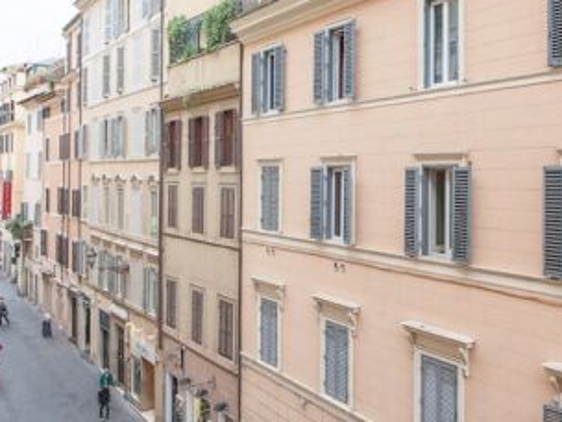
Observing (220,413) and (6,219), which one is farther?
(6,219)

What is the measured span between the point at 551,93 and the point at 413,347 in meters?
5.62

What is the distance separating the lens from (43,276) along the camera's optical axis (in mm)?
47942

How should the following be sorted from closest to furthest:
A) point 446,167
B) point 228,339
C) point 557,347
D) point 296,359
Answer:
point 557,347 < point 446,167 < point 296,359 < point 228,339

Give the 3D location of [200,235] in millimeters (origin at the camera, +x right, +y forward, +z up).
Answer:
(-2536, 23329, -778)

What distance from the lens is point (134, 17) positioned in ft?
99.7

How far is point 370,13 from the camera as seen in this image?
14.4 m

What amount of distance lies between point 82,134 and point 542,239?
31.2 metres

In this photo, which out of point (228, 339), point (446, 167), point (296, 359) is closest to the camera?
point (446, 167)

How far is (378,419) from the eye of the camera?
47.4 feet

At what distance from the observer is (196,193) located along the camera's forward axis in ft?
77.8

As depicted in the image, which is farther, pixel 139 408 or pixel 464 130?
pixel 139 408

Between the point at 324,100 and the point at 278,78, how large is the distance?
2434mm

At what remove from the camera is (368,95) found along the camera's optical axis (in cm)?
1448

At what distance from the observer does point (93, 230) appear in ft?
118

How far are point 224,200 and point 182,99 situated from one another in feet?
15.2

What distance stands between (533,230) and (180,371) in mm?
17286

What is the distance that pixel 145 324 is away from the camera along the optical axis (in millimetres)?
29169

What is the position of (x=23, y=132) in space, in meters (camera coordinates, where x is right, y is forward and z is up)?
(-19.53, 56.51, 6.11)

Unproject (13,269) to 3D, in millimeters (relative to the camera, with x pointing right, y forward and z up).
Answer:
(-21516, 60935, -4622)

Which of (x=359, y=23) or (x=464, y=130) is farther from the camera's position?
(x=359, y=23)

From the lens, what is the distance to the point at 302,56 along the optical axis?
17.0 meters

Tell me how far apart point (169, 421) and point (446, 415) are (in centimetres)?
1626
